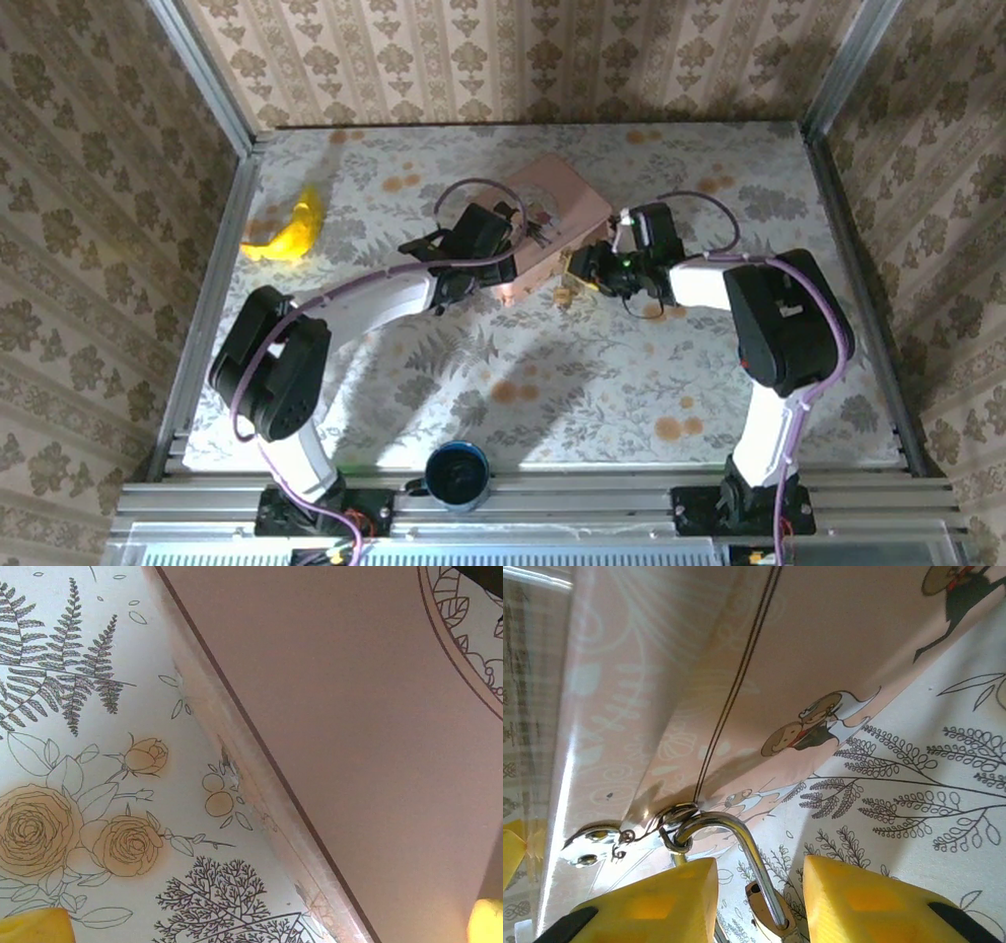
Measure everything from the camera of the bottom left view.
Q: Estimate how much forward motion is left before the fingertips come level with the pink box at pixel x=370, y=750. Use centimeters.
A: 2.3 cm
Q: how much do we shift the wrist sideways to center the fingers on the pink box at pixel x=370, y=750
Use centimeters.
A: right 2.5 cm
